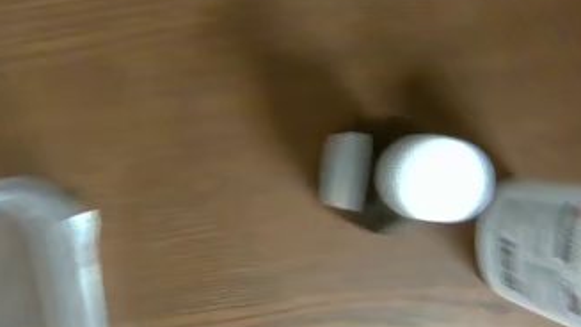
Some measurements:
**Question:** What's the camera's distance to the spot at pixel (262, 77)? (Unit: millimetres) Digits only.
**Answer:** 308

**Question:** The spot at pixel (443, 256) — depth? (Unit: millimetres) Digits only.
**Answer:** 327

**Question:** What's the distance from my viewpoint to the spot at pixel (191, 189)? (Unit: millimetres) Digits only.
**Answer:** 302

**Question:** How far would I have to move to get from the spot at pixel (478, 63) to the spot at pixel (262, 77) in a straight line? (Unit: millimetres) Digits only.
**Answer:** 119

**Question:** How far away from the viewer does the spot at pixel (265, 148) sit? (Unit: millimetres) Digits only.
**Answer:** 309

